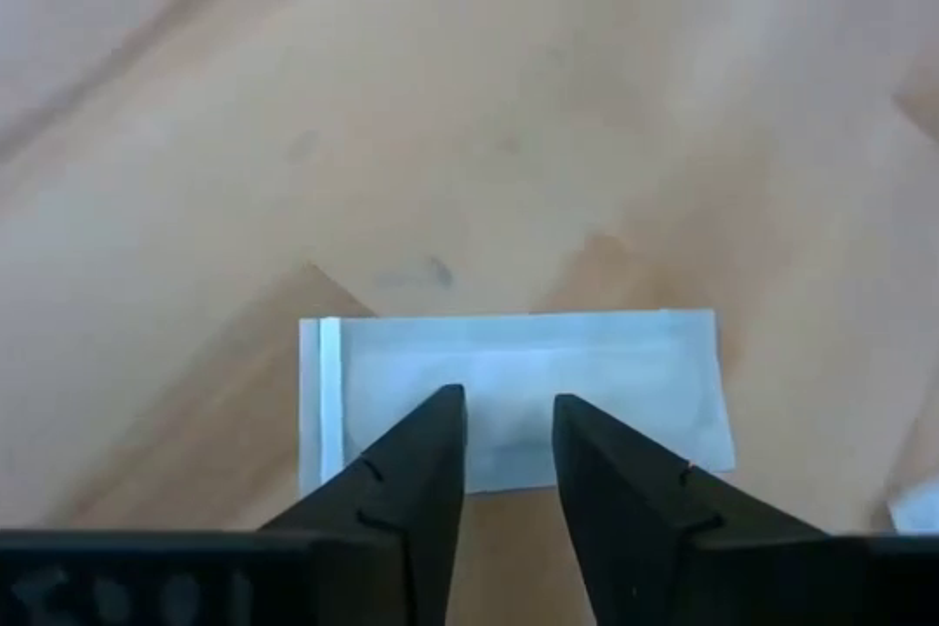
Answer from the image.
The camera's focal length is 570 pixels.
Query: Could you tell me how far to the left or right the long pale strip packet at pixel (586,355) is from the fingers, in mm? Format: JSON Positive means right.
Result: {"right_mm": 18}
Query: How far must I push the gripper forward so the fingertips line up with the long pale strip packet at pixel (586,355), in mm? Format: JSON
Result: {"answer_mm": 12}
